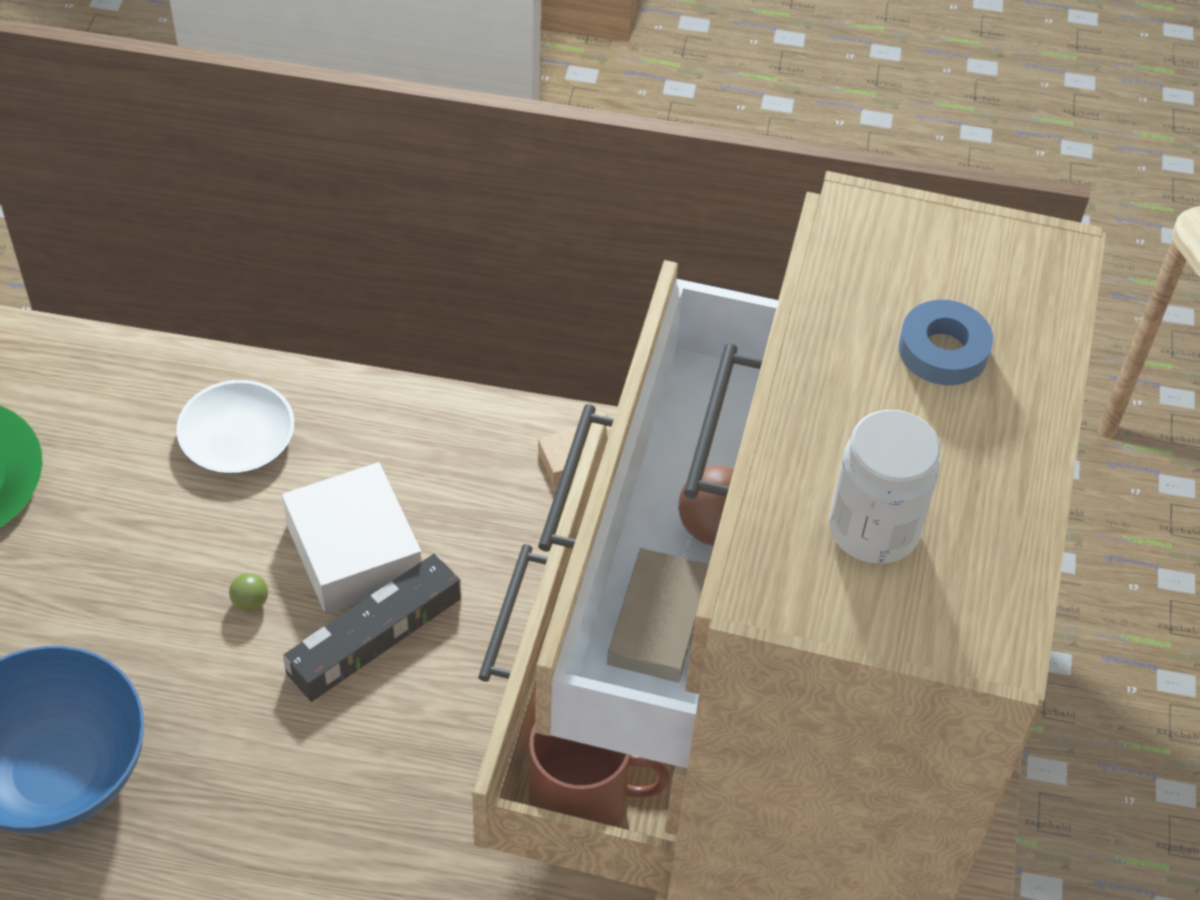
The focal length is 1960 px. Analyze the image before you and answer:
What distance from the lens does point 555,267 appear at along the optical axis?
2422 mm

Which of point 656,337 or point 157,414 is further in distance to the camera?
point 157,414

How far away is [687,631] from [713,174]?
826mm

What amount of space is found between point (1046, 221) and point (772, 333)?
251mm

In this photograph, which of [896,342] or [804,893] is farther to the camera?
[804,893]

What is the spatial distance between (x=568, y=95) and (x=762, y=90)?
0.34 meters

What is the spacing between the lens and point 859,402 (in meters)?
1.44

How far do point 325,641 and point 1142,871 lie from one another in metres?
1.23

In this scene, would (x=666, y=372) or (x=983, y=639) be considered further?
(x=666, y=372)

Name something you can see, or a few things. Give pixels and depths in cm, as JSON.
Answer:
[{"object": "bowl", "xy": [235, 426], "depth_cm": 214.4}, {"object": "box", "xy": [658, 615], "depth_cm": 157.2}]

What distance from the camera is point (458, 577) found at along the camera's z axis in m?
2.00

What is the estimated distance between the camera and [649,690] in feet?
5.10

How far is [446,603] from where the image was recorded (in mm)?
2008

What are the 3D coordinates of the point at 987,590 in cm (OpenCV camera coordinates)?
(26.7, 9.7, 134.9)

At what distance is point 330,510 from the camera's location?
2.02m

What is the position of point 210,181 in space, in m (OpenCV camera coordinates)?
(-0.479, -0.330, 2.410)

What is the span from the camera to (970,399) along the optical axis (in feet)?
4.76

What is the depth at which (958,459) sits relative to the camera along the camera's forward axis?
141.6 cm
